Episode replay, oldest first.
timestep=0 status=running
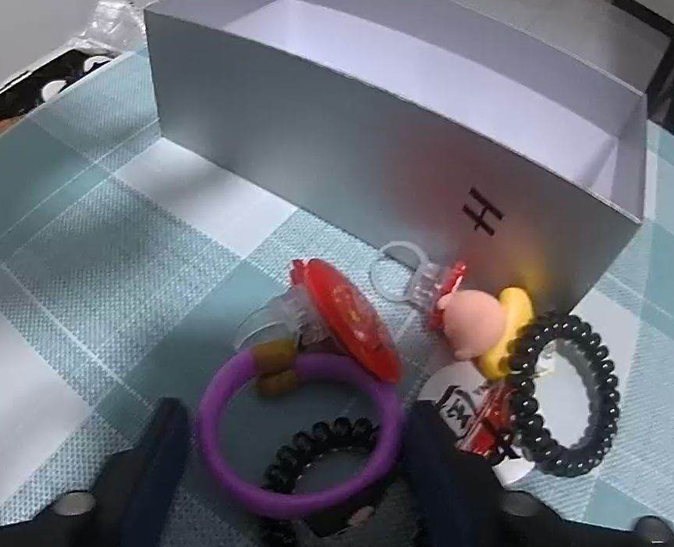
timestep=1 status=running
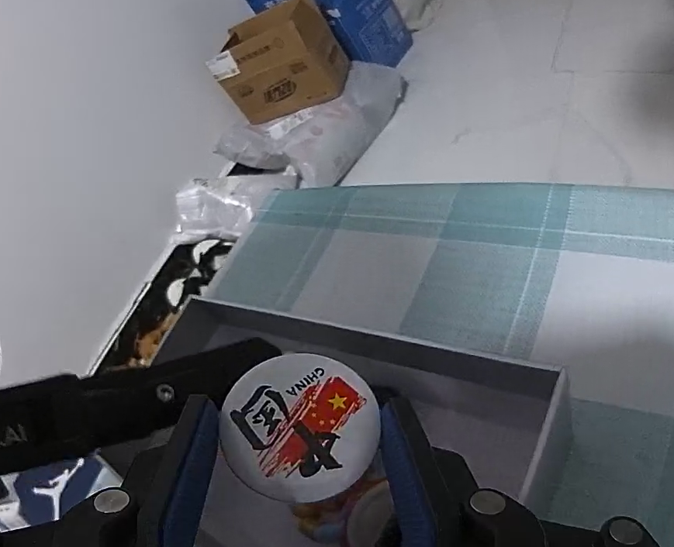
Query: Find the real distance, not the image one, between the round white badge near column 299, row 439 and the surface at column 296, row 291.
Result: 18.1 cm
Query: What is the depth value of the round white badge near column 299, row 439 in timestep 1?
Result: 11.5 cm
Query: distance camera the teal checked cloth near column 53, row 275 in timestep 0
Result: 14.8 cm
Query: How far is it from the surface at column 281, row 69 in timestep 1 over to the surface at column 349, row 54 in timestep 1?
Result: 25.4 cm
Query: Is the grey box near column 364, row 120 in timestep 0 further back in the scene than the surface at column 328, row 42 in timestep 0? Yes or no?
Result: no
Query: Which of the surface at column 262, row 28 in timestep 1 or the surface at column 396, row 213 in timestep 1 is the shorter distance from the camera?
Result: the surface at column 396, row 213 in timestep 1
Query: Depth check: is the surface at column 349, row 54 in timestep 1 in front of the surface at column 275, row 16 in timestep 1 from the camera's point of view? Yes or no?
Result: no
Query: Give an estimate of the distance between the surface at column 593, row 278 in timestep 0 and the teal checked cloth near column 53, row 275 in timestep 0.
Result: 17.7 cm
